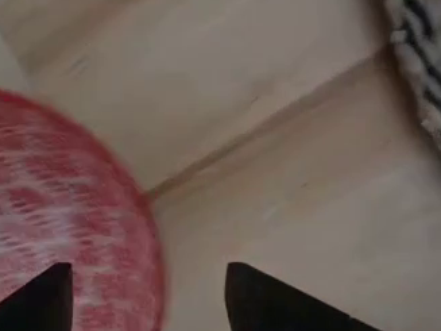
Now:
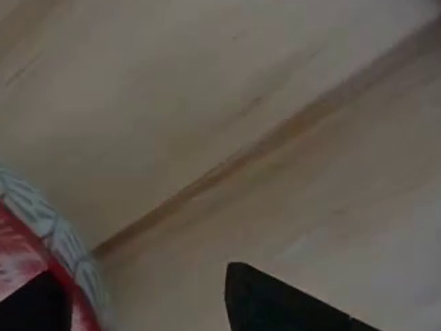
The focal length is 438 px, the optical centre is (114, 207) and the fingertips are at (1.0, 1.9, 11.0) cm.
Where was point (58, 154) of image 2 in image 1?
[104, 129]
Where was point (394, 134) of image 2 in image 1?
[341, 133]
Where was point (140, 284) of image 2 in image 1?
[162, 233]
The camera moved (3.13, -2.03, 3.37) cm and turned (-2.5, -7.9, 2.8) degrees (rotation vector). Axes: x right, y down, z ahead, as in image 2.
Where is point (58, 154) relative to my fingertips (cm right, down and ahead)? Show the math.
Same point in image 1: (104, 129)
Lens distortion: small
Corrected for the turn = (104, 129) rotated by (2.5, 7.9, -2.8) degrees = (160, 108)
Parallax in x = 160 - 58 = 102 px
Pixels from centre = 160 - 114 = 46 px
Depth = (focal length * move right - pixels from centre * move ahead) / parallax = (438 * 3.13 - 46 * 3.37) / 102 = (1370.94 - 155.02) / 102 = 1215.92 / 102 = 11.9 cm
Right of the camera = (x - centre x) * depth / focal length = (58 - 114) * 11.9 / 438 = -1.5 cm
Down from the camera = (y - centre y) * depth / focal length = (154 - 207) * 11.9 / 438 = -1.4 cm
From the fingertips = (right, down, depth) - fingertips = (-1.5, -1.4, 11.9) - (1.0, 1.9, 11.0) = (-2.5, -3.3, 0.9) cm
If I closed now, would that point be between the fingertips? no
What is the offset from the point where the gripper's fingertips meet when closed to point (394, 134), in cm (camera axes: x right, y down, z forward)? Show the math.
Same point in image 1: (341, 133)
Lens distortion: small
Corrected for the turn = (341, 133) rotated by (2.5, 7.9, -2.8) degrees = (422, 92)
Parallax in y = 92 - 134 = -42 px
Pixels from centre = 92 - 207 = -115 px
Depth = (focal length * move down - pixels from centre * move ahead) / parallax = (438 * (-2.03) - (-115) * 3.37) / (-42) = (-889.14 - (-387.55)) / (-42) = -501.59 / (-42) = 11.9 cm
Right of the camera = (x - centre x) * depth / focal length = (394 - 114) * 11.9 / 438 = 7.6 cm
Down from the camera = (y - centre y) * depth / focal length = (134 - 207) * 11.9 / 438 = -2.0 cm
From the fingertips = (right, down, depth) - fingertips = (7.6, -2.0, 11.9) - (1.0, 1.9, 11.0) = (6.6, -3.9, 0.9) cm
If I closed now, would that point be between the fingertips? no
